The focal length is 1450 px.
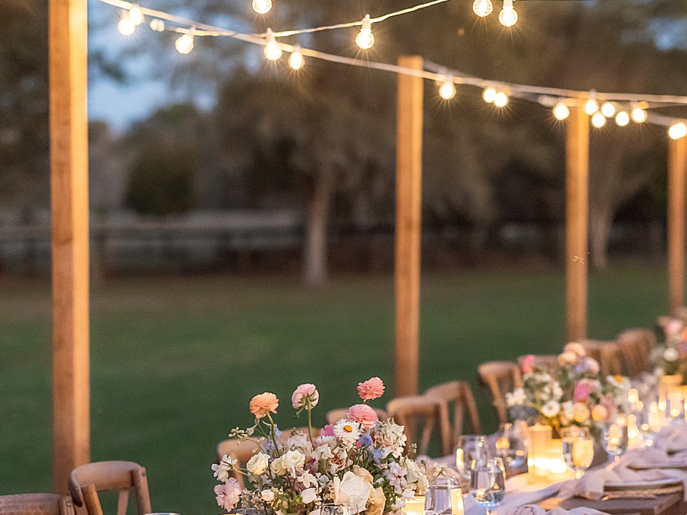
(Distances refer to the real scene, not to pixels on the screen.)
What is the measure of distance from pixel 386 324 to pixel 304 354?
4309 mm

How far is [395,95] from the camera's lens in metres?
28.7

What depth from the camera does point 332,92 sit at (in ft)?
92.5

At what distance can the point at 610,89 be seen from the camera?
34.8 m

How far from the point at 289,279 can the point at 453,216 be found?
8245mm

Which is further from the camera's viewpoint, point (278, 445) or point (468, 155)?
point (468, 155)

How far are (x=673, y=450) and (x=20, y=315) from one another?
1803 centimetres

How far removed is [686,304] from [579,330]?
49.6 feet

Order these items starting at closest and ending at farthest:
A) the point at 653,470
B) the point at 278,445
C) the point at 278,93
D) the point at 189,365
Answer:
the point at 278,445 → the point at 653,470 → the point at 189,365 → the point at 278,93

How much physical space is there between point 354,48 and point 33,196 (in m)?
7.51

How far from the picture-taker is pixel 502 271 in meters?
36.5

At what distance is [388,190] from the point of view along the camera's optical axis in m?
31.6

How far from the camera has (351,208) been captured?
3859 cm

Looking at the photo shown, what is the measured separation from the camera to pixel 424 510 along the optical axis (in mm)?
4100

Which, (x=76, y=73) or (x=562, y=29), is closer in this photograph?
(x=76, y=73)

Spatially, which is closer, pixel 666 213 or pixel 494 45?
pixel 494 45

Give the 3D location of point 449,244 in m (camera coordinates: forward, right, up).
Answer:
(38.88, 2.84, 0.34)

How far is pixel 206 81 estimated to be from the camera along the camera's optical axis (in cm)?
2765

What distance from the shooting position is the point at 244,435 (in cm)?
372

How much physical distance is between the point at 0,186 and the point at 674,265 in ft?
53.1

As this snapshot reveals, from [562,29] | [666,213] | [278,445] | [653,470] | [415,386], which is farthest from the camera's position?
[666,213]

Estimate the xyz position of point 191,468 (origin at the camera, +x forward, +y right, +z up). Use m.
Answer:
(9.89, -1.04, -1.44)

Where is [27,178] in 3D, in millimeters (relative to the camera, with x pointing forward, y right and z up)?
(26674, -5828, 1457)
